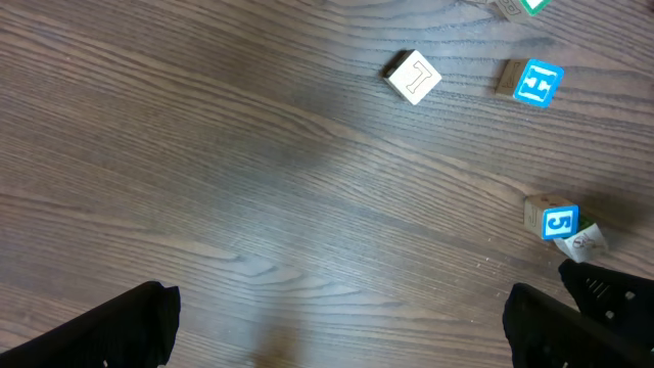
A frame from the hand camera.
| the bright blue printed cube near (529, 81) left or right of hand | Right. |
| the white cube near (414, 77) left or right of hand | Right. |
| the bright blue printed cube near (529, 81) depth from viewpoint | 25 centimeters. |
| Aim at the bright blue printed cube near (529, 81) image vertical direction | Up. |
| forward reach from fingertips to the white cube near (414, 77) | 19 centimeters. |
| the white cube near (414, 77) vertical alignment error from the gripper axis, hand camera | 3 centimeters up. |
